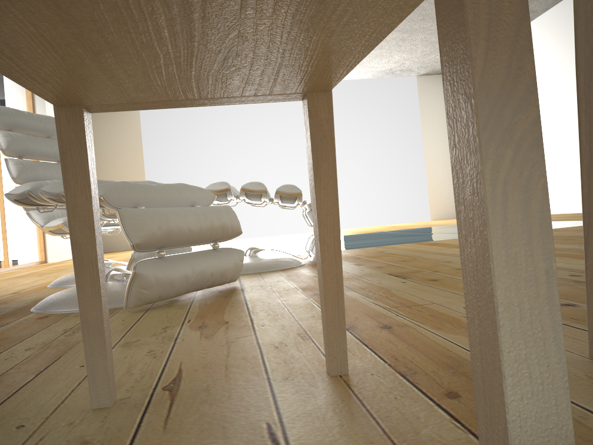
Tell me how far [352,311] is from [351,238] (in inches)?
151

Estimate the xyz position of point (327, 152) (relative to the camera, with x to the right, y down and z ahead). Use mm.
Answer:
(41, -94, 699)

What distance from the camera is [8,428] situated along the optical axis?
0.65 metres

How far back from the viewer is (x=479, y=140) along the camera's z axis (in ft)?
0.97

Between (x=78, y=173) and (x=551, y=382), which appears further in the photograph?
(x=78, y=173)

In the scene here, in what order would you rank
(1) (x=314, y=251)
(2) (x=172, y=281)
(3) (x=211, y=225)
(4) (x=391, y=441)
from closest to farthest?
(4) (x=391, y=441) < (2) (x=172, y=281) < (3) (x=211, y=225) < (1) (x=314, y=251)

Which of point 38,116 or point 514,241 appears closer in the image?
point 514,241

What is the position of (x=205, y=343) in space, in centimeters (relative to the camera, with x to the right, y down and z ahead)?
(-18, 23, 102)

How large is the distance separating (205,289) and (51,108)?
5.16 m

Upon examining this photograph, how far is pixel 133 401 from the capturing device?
70cm

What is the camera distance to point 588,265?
0.70 m

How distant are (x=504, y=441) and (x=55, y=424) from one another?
0.55 metres

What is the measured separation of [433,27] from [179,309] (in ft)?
19.6

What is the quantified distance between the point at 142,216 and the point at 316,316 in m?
0.63

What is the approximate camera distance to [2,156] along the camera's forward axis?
4937 millimetres

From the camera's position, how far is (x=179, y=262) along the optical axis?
5.38ft

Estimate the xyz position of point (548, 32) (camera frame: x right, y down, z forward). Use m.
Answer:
(3.04, -2.29, 6.23)

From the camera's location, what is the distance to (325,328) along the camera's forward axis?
0.73 meters

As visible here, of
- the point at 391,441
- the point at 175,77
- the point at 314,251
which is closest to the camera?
the point at 391,441

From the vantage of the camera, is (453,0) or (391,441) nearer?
(453,0)

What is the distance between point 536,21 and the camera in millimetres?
6429

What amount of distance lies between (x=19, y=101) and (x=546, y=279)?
623 cm

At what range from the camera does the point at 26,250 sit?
17.7ft
